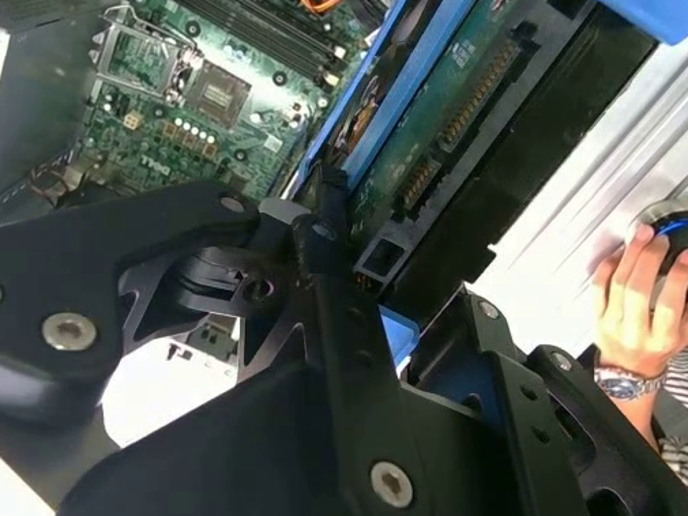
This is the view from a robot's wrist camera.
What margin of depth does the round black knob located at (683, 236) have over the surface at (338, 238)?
13.2 in.
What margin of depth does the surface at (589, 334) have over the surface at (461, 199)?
17.8 in.
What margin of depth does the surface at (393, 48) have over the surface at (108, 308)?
4.5 in.
